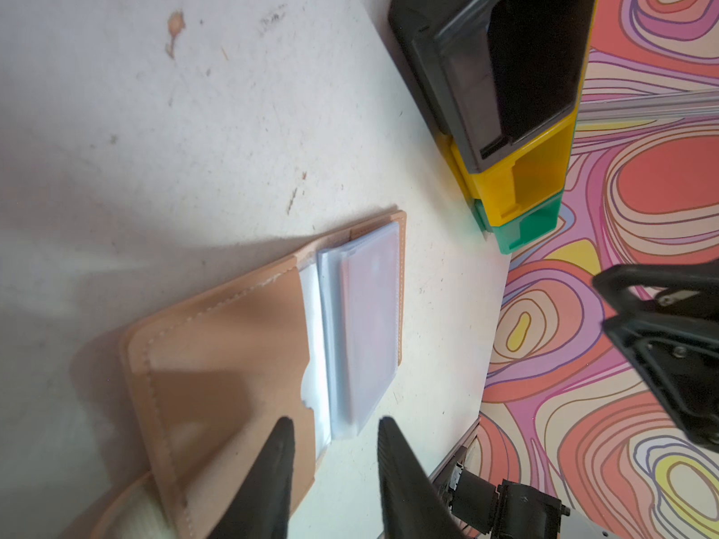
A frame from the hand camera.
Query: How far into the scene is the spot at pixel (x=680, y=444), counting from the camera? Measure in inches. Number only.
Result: 23.9
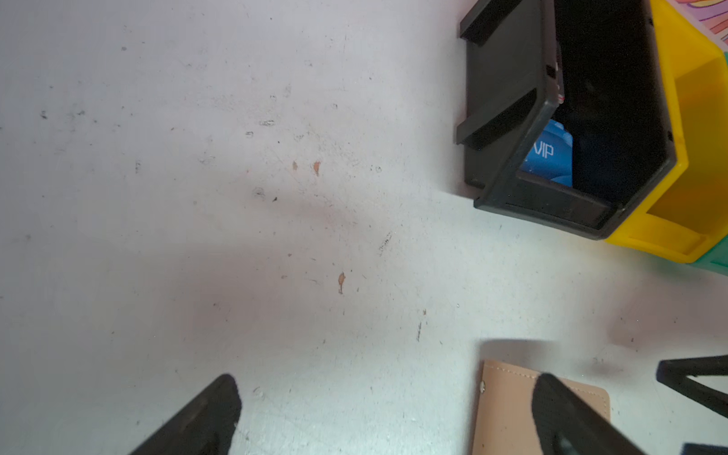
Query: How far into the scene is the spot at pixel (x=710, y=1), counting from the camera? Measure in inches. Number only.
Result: 17.8
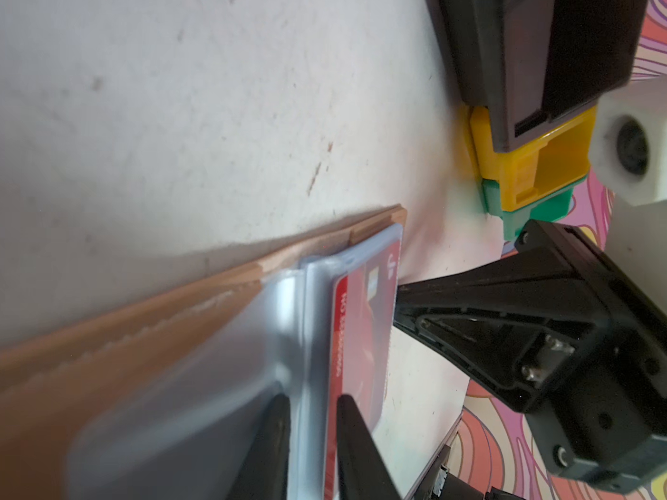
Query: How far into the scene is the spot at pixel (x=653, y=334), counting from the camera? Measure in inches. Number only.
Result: 5.2
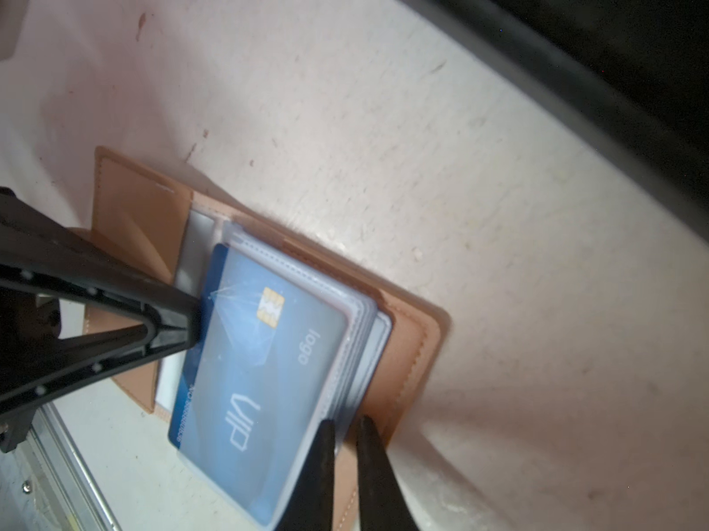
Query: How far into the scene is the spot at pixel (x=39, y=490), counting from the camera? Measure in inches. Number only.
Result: 8.8
